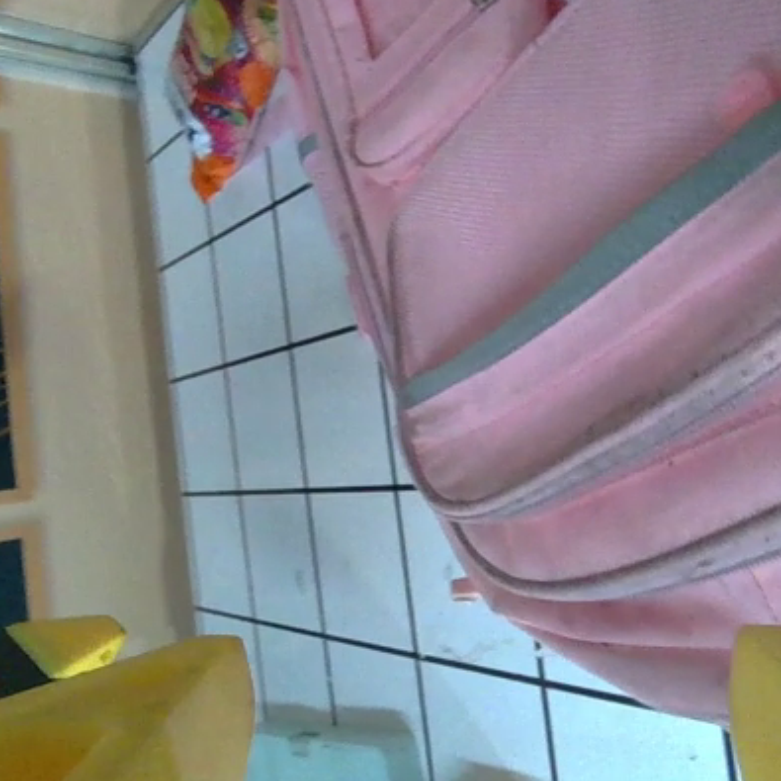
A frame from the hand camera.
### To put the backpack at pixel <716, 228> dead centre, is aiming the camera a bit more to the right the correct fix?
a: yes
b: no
a: yes

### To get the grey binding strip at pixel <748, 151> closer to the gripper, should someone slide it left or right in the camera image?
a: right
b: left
b: left

